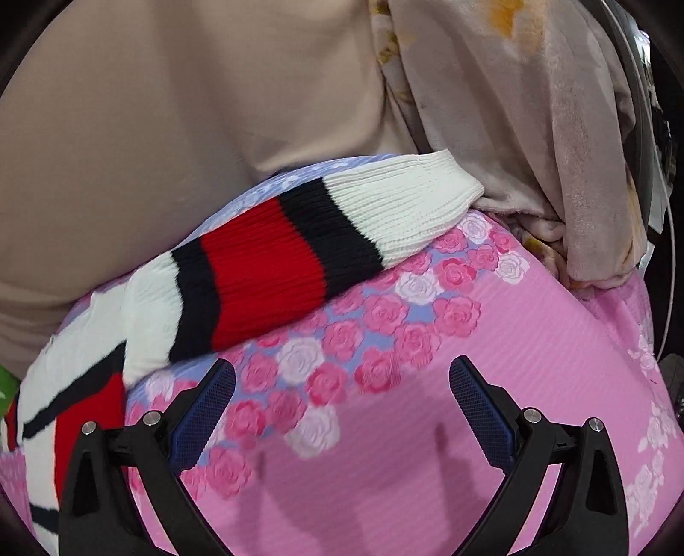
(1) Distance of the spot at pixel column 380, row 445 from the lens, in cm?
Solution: I'd estimate 12.5cm.
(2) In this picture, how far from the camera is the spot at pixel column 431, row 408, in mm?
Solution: Roughly 133mm.
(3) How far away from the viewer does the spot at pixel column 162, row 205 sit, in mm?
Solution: About 350mm.
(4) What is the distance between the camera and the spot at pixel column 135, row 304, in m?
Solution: The camera is 0.235m from the spot at pixel column 135, row 304.
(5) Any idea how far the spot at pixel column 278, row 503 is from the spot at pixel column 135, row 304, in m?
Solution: Straight line: 0.258m.
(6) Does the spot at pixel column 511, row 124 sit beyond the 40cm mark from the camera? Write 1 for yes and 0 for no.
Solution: 0
